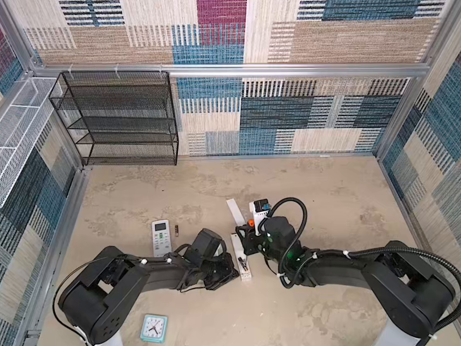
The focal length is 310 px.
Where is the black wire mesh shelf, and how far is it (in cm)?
(113, 118), 112.9 cm
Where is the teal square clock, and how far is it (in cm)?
(154, 326), 81.5 cm
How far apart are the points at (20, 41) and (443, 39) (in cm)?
120.3
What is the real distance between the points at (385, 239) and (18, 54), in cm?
124.7
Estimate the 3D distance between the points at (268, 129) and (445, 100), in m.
0.552
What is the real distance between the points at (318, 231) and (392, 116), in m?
0.520
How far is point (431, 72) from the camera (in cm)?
98.8
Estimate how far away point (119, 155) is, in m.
1.243
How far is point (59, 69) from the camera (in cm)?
93.4
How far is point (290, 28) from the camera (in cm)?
90.0
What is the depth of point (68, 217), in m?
1.099
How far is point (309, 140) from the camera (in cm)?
124.8
